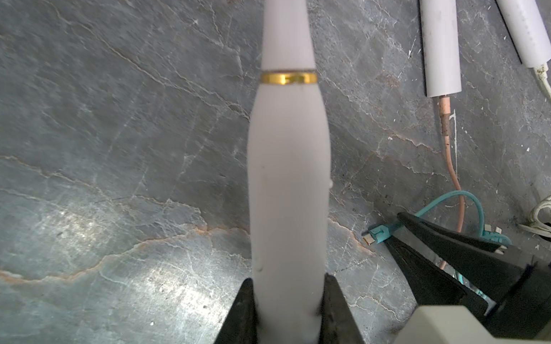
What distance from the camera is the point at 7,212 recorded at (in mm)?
111

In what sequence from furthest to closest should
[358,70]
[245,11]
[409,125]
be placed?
[409,125] → [358,70] → [245,11]

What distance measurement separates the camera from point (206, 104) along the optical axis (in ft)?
0.444

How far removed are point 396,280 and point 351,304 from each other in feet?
0.162

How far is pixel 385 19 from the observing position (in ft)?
0.576

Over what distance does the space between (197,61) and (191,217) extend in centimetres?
8.1

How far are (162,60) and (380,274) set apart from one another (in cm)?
21.1

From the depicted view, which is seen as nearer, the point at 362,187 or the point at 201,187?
the point at 201,187

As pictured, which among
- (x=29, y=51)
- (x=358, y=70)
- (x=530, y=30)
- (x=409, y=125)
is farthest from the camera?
(x=530, y=30)

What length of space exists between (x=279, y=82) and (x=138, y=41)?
0.105 m

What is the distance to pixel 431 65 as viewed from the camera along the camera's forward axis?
7.21 inches

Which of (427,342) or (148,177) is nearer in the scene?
(427,342)

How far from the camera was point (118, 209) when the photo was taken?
0.126 meters

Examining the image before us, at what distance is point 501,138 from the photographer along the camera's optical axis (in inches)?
9.74

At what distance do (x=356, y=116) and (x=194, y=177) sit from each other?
0.392 ft

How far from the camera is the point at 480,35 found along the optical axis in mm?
219

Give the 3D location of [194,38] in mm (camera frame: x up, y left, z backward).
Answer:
(68, 43, -130)

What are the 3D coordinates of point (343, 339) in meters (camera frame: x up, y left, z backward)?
(-0.045, -0.020, -0.070)

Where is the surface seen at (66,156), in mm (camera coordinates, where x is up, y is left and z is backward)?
(7, 96, -116)

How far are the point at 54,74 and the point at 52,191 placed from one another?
0.050 meters

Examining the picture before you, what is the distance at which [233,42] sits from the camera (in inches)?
5.39

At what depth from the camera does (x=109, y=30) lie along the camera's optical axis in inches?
4.60

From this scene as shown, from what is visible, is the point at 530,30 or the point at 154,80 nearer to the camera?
the point at 154,80
